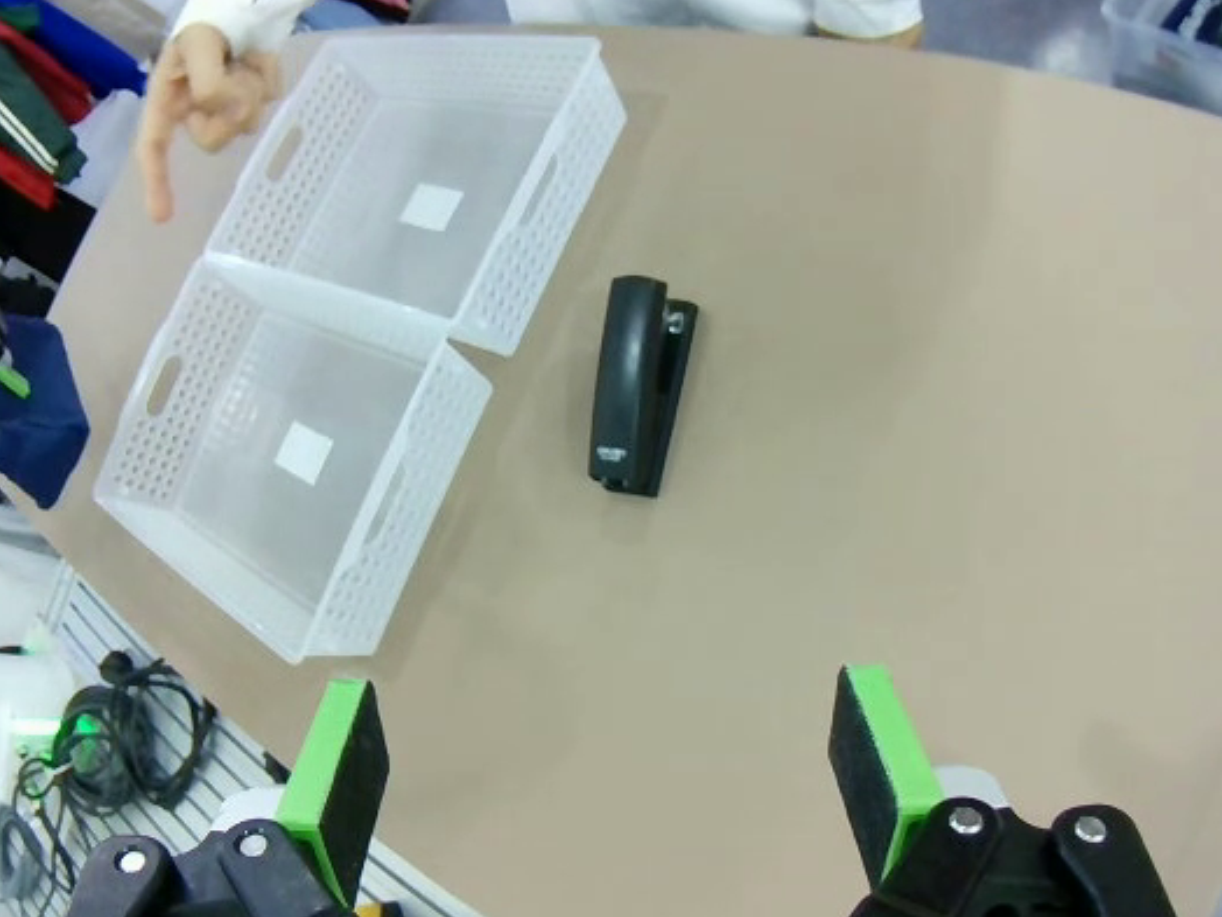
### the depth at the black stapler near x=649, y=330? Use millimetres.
448

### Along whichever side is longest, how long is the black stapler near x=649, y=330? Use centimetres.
11.4

